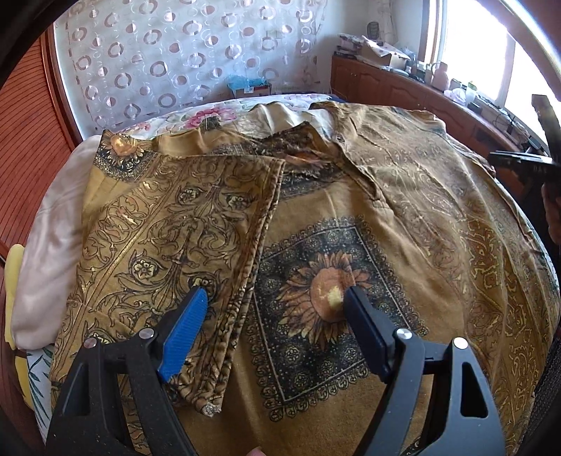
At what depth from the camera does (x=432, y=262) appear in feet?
0.411

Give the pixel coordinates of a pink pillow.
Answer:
(46, 246)

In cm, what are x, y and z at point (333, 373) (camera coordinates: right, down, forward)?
(2.8, 6.6, 8.7)

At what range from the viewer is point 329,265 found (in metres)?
0.125

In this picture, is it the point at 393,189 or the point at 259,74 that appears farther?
the point at 259,74

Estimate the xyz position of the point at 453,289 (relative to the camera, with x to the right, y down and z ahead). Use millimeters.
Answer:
(124, 37, 109)

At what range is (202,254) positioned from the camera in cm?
13.1

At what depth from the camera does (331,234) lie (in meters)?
0.139

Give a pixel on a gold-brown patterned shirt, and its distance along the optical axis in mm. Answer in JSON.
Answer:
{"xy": [403, 196], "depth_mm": 166}

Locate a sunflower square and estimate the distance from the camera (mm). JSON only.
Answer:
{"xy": [326, 291], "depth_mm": 115}

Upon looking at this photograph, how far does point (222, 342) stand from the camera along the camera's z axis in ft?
0.317

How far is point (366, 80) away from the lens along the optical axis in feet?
4.221

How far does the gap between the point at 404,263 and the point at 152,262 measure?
0.547ft

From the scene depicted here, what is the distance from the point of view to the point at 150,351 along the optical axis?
0.062m

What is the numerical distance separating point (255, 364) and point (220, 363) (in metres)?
0.017

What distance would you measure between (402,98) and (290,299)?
5.269 feet

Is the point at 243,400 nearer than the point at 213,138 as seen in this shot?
Yes

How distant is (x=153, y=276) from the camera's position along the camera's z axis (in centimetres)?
12.0

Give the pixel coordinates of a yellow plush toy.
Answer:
(12, 281)

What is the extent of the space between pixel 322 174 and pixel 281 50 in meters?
1.901

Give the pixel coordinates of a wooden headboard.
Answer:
(25, 133)

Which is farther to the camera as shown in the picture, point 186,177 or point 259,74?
point 259,74
